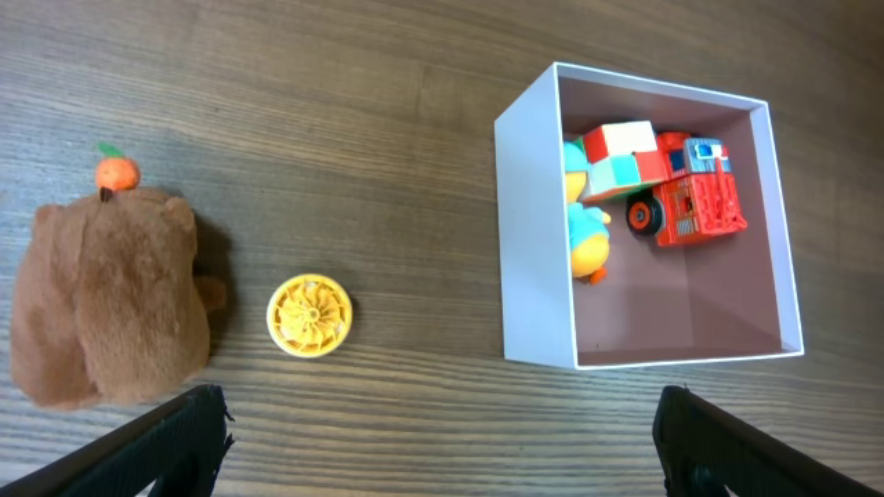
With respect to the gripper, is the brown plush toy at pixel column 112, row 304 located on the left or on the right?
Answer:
Left
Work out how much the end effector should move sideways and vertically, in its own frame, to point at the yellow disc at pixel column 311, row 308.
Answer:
0.080 m to the left, 0.081 m down
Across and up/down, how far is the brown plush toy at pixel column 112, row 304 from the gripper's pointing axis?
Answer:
0.145 m to the left, 0.035 m down
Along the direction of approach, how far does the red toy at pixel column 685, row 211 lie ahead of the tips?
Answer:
Approximately 0.249 m
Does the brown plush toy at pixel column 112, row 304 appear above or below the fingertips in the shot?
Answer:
Above
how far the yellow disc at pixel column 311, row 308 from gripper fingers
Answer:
Approximately 0.195 m
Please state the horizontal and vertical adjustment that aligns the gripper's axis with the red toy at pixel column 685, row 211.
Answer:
0.186 m to the right, 0.052 m down
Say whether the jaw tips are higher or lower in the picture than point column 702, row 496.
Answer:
Higher
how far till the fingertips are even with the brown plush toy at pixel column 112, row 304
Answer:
Approximately 0.093 m
